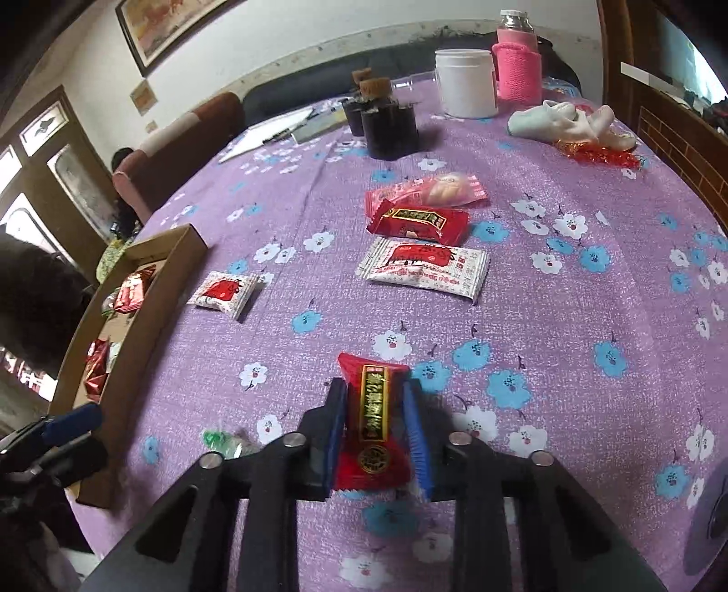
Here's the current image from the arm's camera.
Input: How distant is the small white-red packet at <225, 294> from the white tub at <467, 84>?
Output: ~38 centimeters
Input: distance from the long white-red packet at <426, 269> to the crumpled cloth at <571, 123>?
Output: Somewhere around 25 centimeters.
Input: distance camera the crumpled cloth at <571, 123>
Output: It's 18 centimeters away.
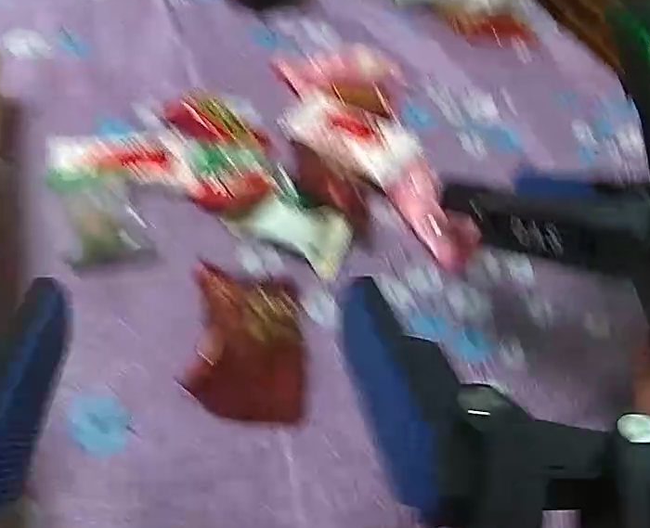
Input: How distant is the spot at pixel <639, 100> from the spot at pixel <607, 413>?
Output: ~17 centimeters
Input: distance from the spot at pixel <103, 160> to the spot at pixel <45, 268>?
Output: Somewhere around 7 centimeters.
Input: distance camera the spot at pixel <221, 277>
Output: It's 23 centimeters away.
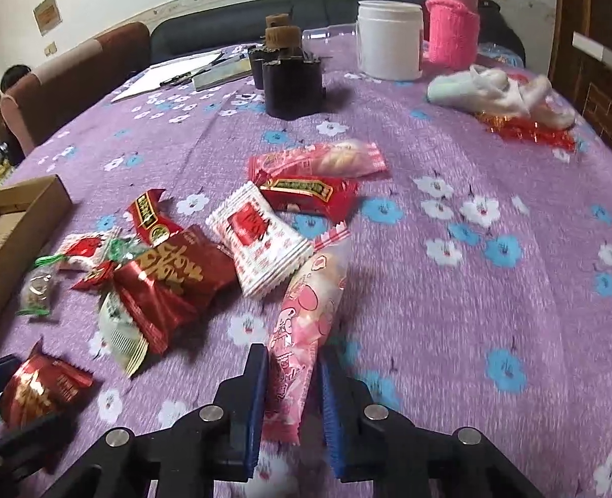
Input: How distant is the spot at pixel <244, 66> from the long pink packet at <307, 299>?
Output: ~45 centimeters
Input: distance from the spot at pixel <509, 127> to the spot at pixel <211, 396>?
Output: Somewhere around 31 centimeters.
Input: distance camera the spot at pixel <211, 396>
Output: It's 12 centimeters away.
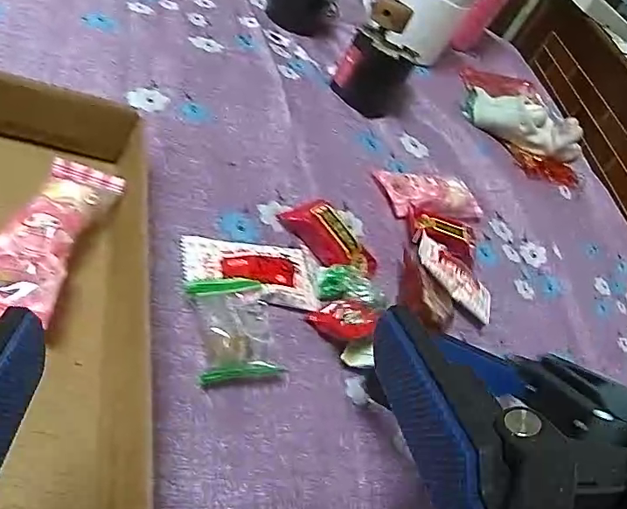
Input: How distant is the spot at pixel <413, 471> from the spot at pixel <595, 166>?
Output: ~112 centimeters
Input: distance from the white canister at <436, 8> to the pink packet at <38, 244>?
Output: Somewhere around 46 centimeters.
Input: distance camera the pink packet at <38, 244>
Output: It's 21 centimeters away.
